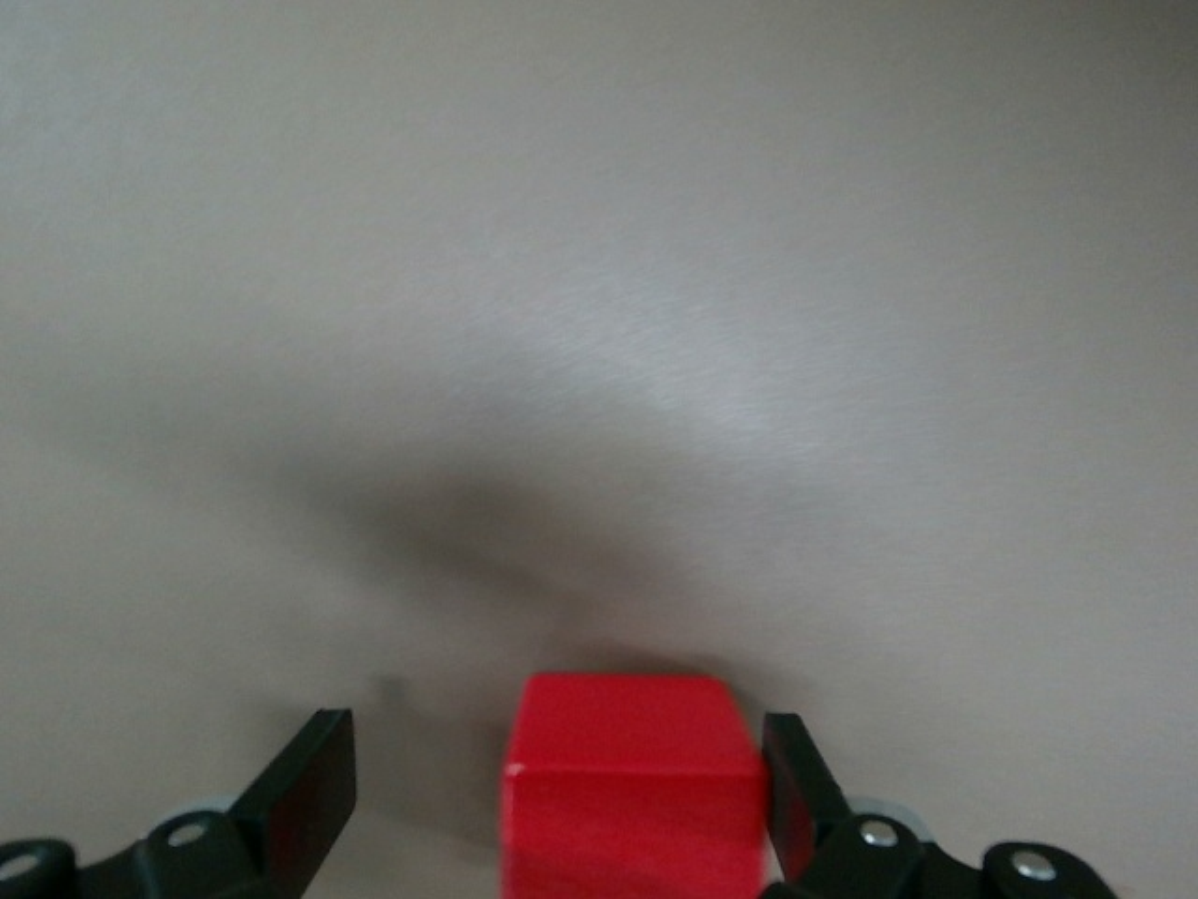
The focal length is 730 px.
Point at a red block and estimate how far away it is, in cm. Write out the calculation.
Location: (633, 776)
Edges: (504, 786), (764, 786)
Apparent span = 764 − 504 = 260 px
Physical span ≈ 4.7 cm
Distance from the camera = focal length × physical span ÷ apparent span = 730 × 4.7 ÷ 260 = 13.2 cm
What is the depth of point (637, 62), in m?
0.166
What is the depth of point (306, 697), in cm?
17.1
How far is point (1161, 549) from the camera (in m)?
0.176
